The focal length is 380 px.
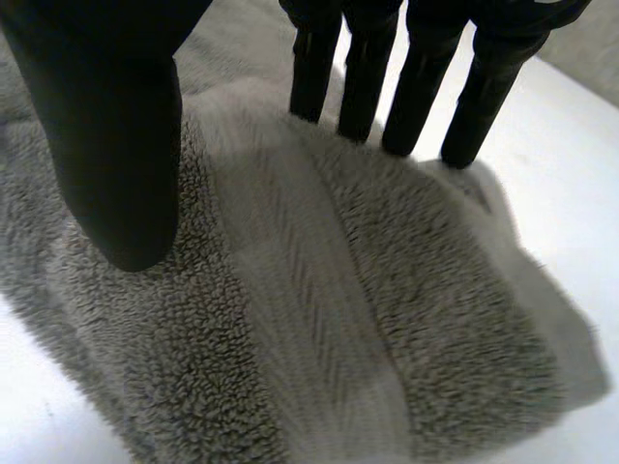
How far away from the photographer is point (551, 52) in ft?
1.886

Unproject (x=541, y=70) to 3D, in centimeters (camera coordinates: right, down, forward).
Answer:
(33.9, -22.9, 54.4)

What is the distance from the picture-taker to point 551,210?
28.1 centimetres

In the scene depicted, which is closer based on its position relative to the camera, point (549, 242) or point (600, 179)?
point (549, 242)

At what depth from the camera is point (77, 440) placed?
4.29 inches

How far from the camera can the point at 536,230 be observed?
257 mm

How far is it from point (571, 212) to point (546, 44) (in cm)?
42.9

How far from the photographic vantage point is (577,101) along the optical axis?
49.4cm

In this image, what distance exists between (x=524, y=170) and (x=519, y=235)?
0.090 metres

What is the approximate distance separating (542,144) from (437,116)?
113 millimetres

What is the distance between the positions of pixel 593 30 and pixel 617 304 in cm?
49.3

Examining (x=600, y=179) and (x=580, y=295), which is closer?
(x=580, y=295)

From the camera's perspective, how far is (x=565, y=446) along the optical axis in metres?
0.157

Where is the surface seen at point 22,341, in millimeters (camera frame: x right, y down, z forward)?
(-89, 35, 118)

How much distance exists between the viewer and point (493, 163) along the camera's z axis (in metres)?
0.302

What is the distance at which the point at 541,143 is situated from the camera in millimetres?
357

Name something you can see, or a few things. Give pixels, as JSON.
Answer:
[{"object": "doubled towel", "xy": [338, 320]}]

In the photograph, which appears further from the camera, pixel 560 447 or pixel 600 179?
pixel 600 179
